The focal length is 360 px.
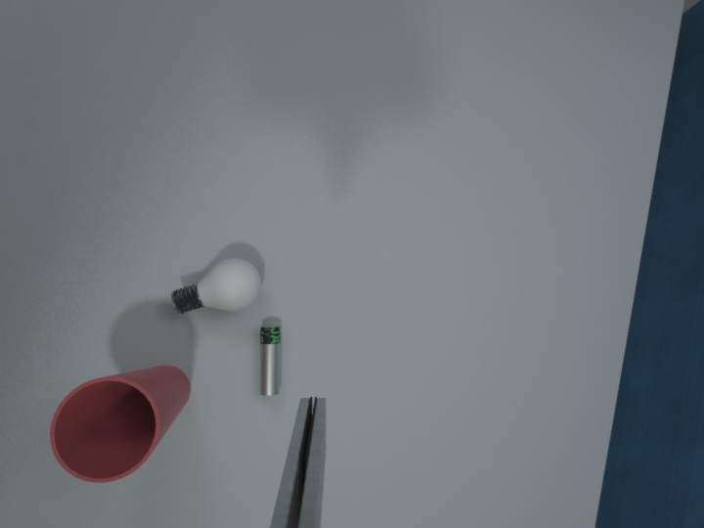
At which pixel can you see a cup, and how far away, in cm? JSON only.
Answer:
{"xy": [116, 421], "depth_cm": 32.9}

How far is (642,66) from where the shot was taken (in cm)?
48.9

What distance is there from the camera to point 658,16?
0.500 m

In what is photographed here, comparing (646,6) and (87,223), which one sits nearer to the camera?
(87,223)

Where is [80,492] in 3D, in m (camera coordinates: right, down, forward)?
(-0.272, 0.229, 0.359)

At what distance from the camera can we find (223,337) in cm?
39.0

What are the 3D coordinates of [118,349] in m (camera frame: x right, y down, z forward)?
(-0.244, 0.090, 0.376)

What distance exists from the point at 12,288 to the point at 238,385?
0.251 m

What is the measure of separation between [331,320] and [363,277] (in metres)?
0.061

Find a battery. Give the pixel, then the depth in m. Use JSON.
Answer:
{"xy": [270, 360], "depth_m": 0.373}

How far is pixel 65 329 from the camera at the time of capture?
37.1cm

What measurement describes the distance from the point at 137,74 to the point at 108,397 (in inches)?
13.54

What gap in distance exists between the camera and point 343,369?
0.402 meters

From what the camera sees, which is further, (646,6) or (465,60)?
(646,6)

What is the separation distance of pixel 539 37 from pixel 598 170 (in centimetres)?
19.2

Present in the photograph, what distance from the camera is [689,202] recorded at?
51.6 centimetres

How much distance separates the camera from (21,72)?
38.9 centimetres

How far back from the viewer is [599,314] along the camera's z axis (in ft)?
1.467

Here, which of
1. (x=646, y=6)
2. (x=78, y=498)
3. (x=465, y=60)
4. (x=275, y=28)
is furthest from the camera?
(x=646, y=6)

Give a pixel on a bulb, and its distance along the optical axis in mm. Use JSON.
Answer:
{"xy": [221, 288], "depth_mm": 343}
